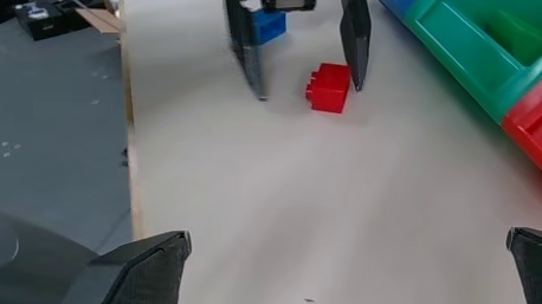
What depth does the camera see the red block near <327, 90> at? Tell me briefly. -> 0.271 m.
What depth does the camera see the blue block near <269, 24> at? Tell me briefly. -> 0.327 m.
In the real world, how wide is the red block near <327, 90>? Tell me briefly. -> I'd estimate 0.024 m.
